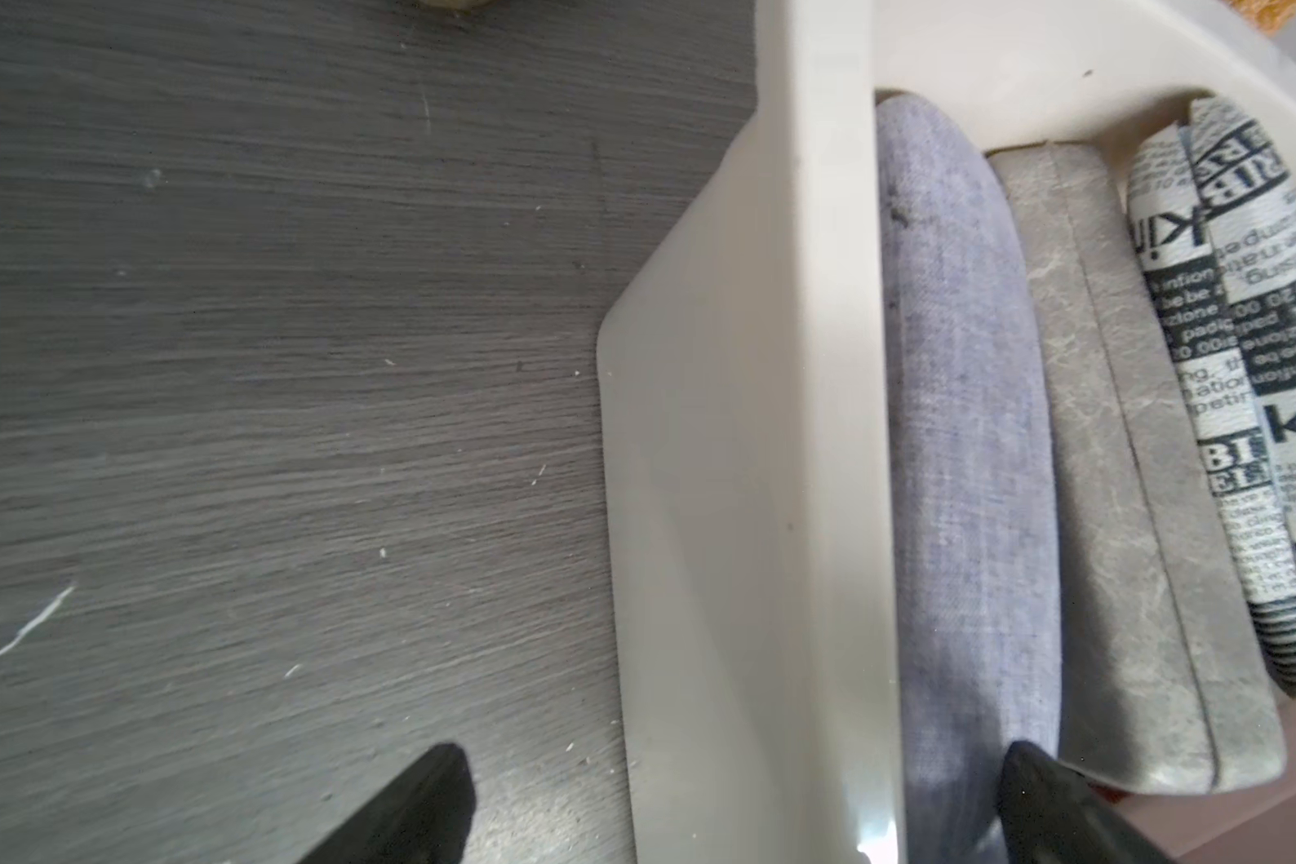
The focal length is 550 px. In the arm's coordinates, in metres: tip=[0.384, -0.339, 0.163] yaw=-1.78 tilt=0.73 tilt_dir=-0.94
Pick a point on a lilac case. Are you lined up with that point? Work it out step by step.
Lilac case: at (965, 473)
Spot straight below the gripper: (535, 622)
Gap right in the image ≈ 0.039 m
Gap up in the image ≈ 0.049 m
Image right, in the arm's axes = (cos(yaw), sin(yaw)) = (cos(-1.78), sin(-1.78)) = (-0.208, -0.978)
Image up, in the arm's axes = (-sin(yaw), cos(yaw)) = (0.978, -0.208)
Move = gap right × image right + gap up × image up = 0.039 × (-0.208, -0.978) + 0.049 × (0.978, -0.208) = (0.040, -0.048) m
Target = tip + move = (0.384, -0.339) + (0.040, -0.048) = (0.424, -0.387) m
Distance to move = √(0.040² + (-0.048)²) = 0.062 m
Lined up (within 0.02 m)? 0.062 ≥ 0.02, so no
